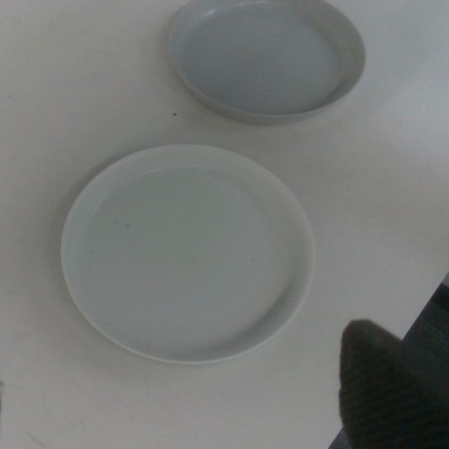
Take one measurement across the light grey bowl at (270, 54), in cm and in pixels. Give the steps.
Real span ≈ 18.9 cm
Opposite edges: (173, 61), (364, 61)
Span in the image = 364 − 173 = 191 px
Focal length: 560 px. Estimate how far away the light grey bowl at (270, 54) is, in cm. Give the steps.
Depth = focal length × real span / span in the image = 560 × 18.9 / 191 = 55.4 cm
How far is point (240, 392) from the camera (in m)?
0.390
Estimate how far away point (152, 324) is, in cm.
41.0
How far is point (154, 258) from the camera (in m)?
0.442
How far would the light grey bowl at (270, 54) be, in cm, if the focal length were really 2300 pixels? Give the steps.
Depth = focal length × real span / span in the image = 2300 × 18.9 / 191 = 227.6 cm
